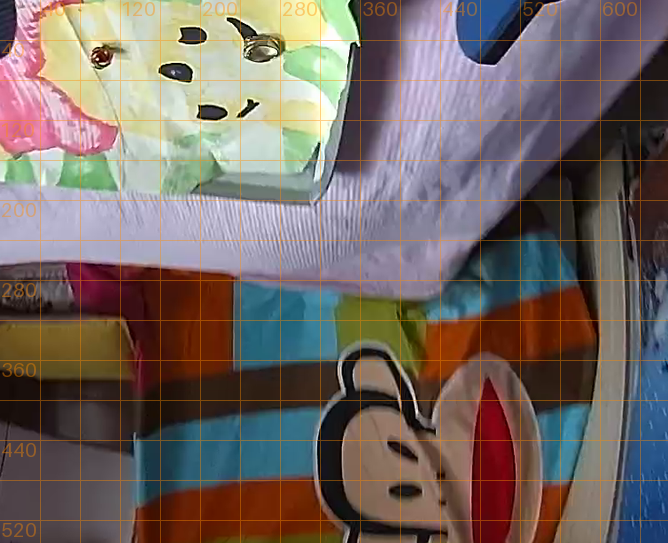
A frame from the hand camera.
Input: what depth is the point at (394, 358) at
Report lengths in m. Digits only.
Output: 1.404
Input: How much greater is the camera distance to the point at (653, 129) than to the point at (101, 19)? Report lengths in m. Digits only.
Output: 0.907
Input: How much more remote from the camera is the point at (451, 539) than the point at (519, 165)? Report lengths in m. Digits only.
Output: 0.898
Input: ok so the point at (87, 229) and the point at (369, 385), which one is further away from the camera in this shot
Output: point at (369, 385)
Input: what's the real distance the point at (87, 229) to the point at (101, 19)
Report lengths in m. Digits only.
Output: 0.331
